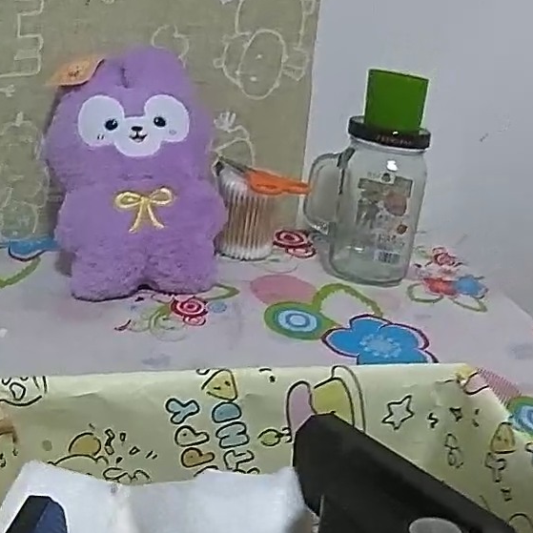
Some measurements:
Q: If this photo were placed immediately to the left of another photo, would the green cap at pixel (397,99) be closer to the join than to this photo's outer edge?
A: Yes.
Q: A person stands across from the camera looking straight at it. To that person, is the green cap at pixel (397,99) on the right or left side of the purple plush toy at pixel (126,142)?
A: Left.
